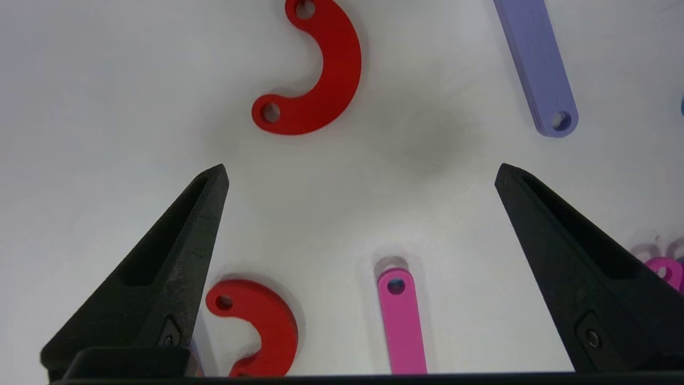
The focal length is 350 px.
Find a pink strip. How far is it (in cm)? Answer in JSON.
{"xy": [402, 333], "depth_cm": 19.3}
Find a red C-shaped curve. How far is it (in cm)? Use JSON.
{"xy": [310, 110], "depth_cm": 16.8}
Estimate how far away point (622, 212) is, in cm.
18.6
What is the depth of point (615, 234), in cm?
18.9
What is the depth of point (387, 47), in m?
0.169
